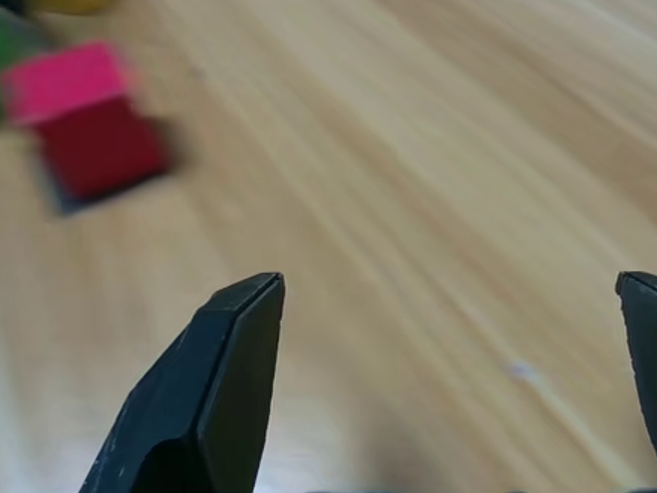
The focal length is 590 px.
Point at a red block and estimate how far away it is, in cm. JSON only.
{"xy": [69, 95], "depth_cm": 20.8}
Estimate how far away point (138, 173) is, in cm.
23.3
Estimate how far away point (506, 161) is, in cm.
23.2
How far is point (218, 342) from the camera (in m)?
0.09
